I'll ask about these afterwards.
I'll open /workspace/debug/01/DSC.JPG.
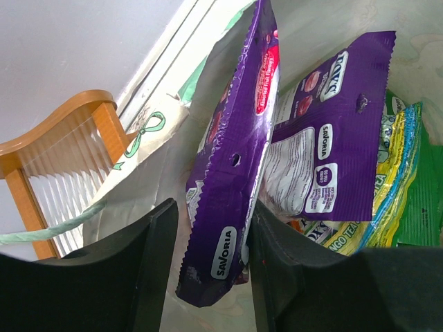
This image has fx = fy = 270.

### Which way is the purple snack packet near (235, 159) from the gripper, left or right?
right

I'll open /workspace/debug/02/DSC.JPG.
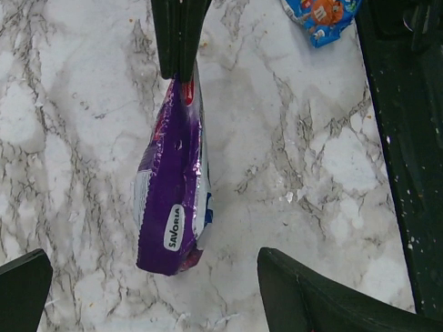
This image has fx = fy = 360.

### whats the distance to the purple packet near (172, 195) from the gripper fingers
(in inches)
1.4

